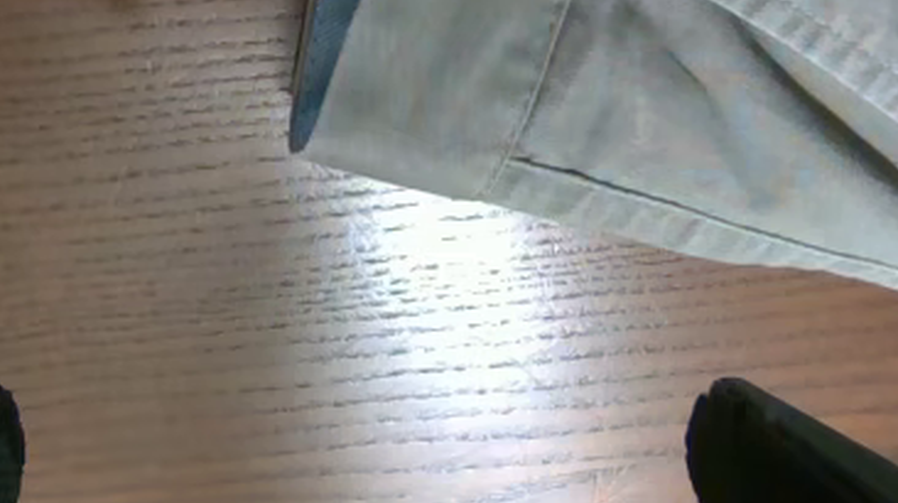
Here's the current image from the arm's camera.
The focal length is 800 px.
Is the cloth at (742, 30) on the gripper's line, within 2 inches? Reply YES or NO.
NO
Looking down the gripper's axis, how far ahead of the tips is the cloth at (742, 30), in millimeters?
76 millimeters
